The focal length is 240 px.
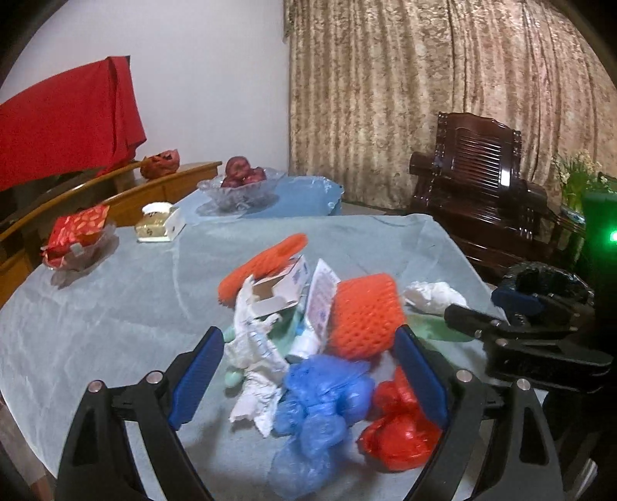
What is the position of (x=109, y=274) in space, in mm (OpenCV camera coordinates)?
(-420, 27, 367)

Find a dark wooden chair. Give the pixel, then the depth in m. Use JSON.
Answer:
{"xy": [481, 184], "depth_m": 1.298}

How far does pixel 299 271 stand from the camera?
0.885ft

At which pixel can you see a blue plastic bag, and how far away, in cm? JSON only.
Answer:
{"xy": [321, 401], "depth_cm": 14.7}

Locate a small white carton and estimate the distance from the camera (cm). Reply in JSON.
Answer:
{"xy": [287, 283], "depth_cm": 22.6}

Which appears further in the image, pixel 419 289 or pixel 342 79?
pixel 342 79

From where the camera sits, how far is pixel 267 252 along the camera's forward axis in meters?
0.239

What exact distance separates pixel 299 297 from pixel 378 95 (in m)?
2.163

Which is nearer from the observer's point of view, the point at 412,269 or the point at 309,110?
the point at 412,269

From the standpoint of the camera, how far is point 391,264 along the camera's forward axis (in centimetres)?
36.9

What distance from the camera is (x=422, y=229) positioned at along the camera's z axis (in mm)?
431

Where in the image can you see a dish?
(92,253)

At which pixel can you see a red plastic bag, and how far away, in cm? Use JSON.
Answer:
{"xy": [397, 427], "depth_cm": 13.1}

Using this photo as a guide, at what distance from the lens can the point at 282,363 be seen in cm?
16.6

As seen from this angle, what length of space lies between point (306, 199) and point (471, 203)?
3.938 ft

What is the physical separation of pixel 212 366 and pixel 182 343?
0.189 m

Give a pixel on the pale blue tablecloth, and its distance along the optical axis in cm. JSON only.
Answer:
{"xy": [116, 316], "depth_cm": 26.9}

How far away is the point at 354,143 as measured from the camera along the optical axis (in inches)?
78.60

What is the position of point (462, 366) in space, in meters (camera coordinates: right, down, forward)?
(0.165, 0.111, 0.195)

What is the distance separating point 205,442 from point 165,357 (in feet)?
0.385

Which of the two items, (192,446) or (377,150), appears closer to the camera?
(192,446)

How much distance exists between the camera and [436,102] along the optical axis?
4.493 ft

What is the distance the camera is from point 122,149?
0.786m
